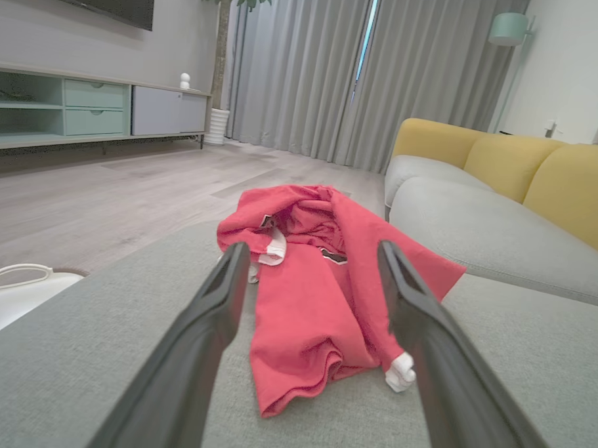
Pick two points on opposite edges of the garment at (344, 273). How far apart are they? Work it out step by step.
True span ≈ 17.8 cm
Edges: (328, 186), (363, 371)
Span in the image = √((363 - 328)² + (371 - 186)²) = 188 px
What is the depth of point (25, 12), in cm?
153.4
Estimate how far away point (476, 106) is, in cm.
330.4
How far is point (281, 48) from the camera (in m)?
3.508
